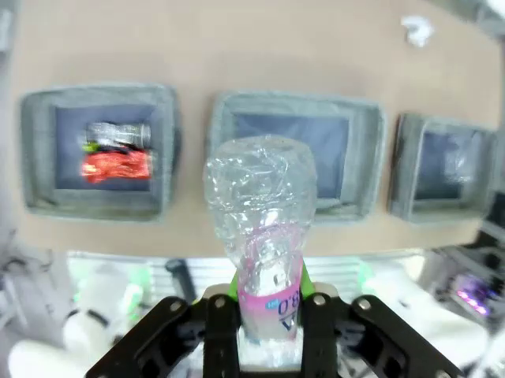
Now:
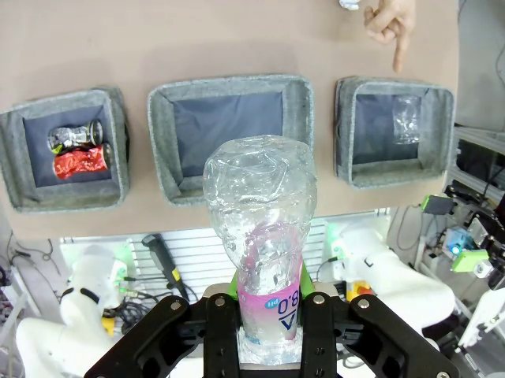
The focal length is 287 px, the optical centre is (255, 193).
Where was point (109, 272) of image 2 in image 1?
[121, 296]
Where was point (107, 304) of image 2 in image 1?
[116, 331]
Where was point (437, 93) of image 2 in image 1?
[483, 136]
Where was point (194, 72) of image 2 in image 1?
[261, 85]
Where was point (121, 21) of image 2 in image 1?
[186, 16]
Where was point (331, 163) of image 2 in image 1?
[386, 198]
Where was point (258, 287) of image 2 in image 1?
moved
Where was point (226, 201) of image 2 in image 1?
moved
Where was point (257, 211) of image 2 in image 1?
moved
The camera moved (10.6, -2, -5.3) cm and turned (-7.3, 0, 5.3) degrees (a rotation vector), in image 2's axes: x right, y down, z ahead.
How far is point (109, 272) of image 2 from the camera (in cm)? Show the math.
Same point in image 1: (121, 296)
Lens distortion: too large to triangulate
Depth by eye ~ 71.2 cm
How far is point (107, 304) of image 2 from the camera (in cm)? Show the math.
Same point in image 1: (116, 331)
Lens distortion: too large to triangulate
Depth by eye ~ 71.3 cm
